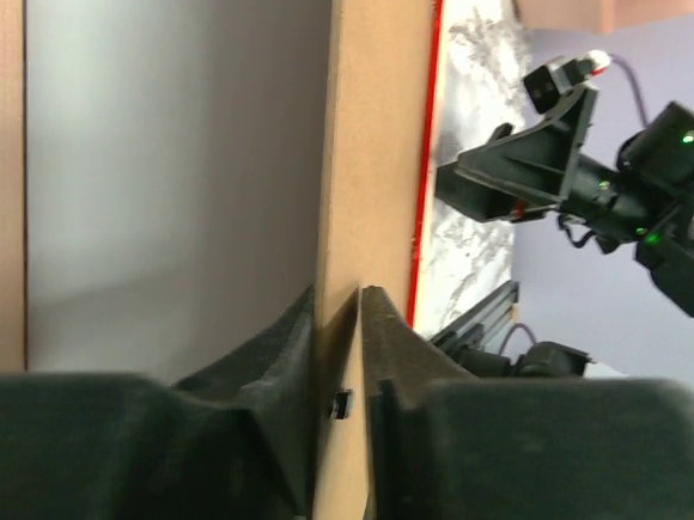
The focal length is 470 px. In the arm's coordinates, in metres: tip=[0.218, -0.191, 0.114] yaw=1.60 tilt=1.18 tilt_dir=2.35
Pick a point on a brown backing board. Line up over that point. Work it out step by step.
Brown backing board: pixel (1, 66)
Going straight down, the gripper lands at: (146, 261)
Gap right in the image ≈ -0.045 m
Gap up in the image ≈ 0.072 m
Image right, in the arm's axes = (cos(yaw), sin(yaw)) = (cos(1.60), sin(1.60)) = (-0.029, 1.000)
Image up, in the arm's axes = (-sin(yaw), cos(yaw)) = (-1.000, -0.029)
Move = gap right · image right + gap up · image up = -0.045 · (-0.029, 1.000) + 0.072 · (-1.000, -0.029) = (-0.071, -0.047) m
New position = tip + move = (0.218, -0.191) + (-0.071, -0.047) = (0.147, -0.238) m
Distance to move = √((-0.071)² + (-0.047)²) = 0.085 m
Already lined up (within 0.02 m)? 0.085 ≥ 0.02, so no
